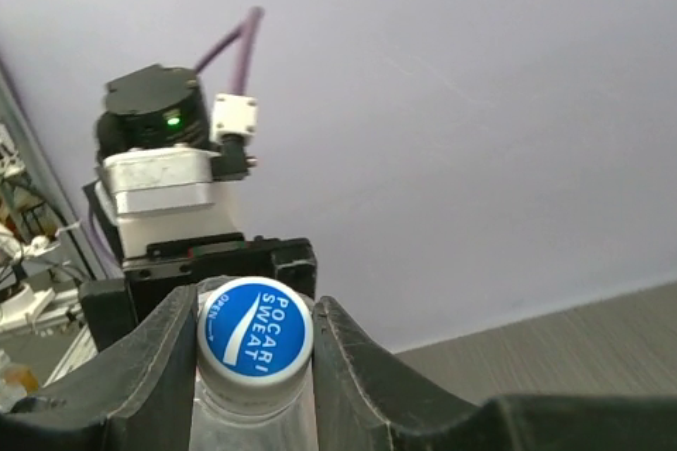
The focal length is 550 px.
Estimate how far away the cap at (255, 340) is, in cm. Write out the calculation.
True size ≈ 3.4 cm
Edge pixels: (255, 276), (255, 412)
Size in the image = 412 - 276 = 136 px
Distance from the camera = focal length × true size / size in the image = 550 × 3.4 / 136 = 13.8 cm
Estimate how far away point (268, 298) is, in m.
0.138
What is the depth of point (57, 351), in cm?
127.6
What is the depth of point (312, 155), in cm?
79.6
